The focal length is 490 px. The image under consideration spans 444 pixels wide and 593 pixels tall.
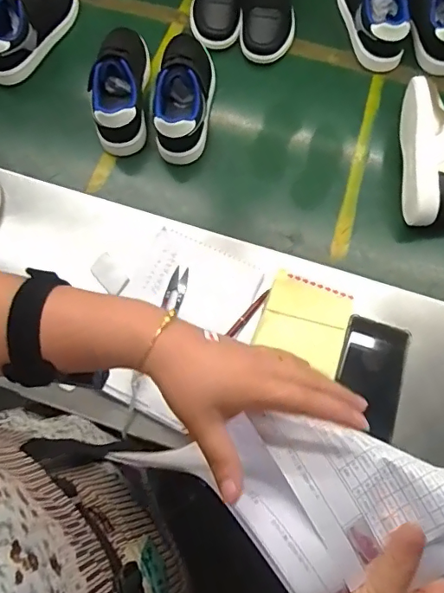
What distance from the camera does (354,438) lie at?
360 millimetres

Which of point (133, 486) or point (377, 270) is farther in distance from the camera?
point (377, 270)

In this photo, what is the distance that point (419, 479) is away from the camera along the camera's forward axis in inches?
13.43

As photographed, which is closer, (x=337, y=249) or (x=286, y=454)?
(x=286, y=454)

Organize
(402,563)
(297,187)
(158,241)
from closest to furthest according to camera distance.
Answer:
(402,563)
(158,241)
(297,187)

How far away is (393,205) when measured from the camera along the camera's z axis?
708 mm

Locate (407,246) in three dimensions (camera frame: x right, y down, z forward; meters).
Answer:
(0.262, -0.075, 0.688)

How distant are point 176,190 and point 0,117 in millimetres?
392

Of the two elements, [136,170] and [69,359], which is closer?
[69,359]

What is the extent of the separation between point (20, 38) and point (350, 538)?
2.568 ft

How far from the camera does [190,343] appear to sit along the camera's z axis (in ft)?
1.14

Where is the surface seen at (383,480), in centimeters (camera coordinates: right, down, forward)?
(10.7, 11.8, 34.6)

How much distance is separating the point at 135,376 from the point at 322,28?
89.0 cm

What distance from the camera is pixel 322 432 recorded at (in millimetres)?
362

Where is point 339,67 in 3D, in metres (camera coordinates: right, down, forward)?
(0.195, -0.380, 0.766)

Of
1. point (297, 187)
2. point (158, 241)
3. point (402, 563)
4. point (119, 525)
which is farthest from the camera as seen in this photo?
point (297, 187)

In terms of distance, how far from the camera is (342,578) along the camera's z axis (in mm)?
337

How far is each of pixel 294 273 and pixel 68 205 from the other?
31.9 centimetres

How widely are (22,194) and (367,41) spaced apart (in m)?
0.56

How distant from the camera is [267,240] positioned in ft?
2.27

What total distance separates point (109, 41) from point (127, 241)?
1.124 feet

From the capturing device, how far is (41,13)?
75.5 centimetres

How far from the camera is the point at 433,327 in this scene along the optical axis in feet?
2.00
